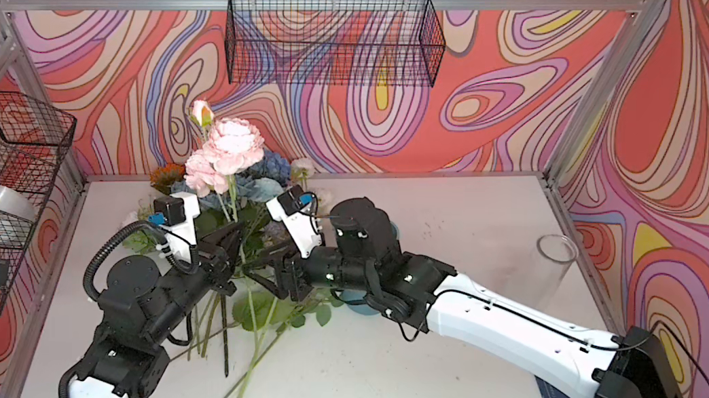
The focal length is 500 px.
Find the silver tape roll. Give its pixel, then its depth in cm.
(6, 215), 71.2 cm
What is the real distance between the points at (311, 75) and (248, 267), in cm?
56.3
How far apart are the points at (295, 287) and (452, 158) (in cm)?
76.7
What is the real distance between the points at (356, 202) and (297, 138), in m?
0.624
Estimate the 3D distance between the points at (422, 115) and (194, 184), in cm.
67.7
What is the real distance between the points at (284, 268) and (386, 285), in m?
0.143
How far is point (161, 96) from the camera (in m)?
1.112
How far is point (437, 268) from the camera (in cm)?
59.5
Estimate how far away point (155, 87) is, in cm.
109.3
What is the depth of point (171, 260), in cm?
61.9
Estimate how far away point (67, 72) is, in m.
1.047
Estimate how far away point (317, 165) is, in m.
1.265
